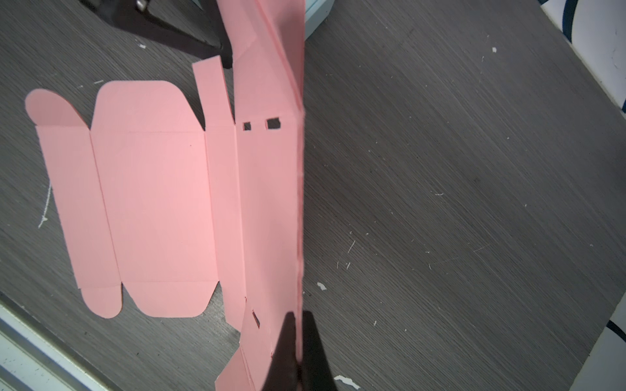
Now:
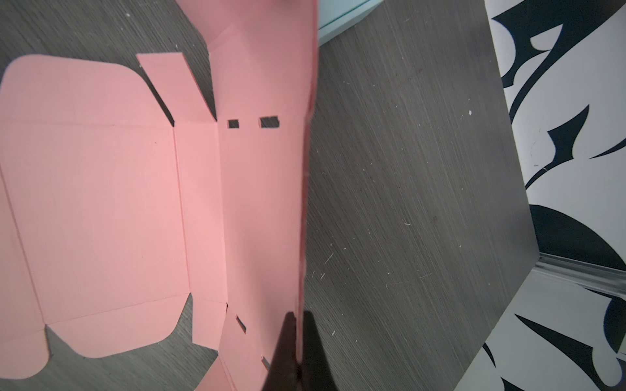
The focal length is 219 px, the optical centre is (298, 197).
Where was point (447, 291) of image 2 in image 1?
[521, 262]
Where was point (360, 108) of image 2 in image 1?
[350, 93]
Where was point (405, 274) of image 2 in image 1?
[450, 249]
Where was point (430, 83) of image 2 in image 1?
[427, 39]
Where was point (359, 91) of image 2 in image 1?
[344, 77]
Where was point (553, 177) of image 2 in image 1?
out of view
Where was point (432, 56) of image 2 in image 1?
[422, 11]
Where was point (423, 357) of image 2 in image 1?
[505, 345]
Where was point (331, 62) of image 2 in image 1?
[309, 62]
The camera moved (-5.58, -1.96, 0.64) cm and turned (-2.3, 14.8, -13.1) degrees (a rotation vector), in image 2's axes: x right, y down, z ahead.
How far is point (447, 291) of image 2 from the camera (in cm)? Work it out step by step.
Same point in image 1: (521, 262)
Lens distortion: small
With the camera's turn undone = (521, 262) rotated by (2.3, -14.8, 13.1) degrees = (412, 276)
Disparity in x = 412 - 447 = -35 px
Pixels from centre = 412 - 298 = 114 px
Depth = (focal length * move right - pixels from centre * move ahead) / disparity = (219 * (-5.58) - 114 * 0.64) / (-35) = (-1222.02 - 72.96) / (-35) = -1294.98 / (-35) = 37.0 cm
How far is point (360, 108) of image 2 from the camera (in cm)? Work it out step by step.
Same point in image 1: (350, 93)
Lens distortion: small, but non-square pixels can throw off triangulation
Depth ~ 27.1 cm
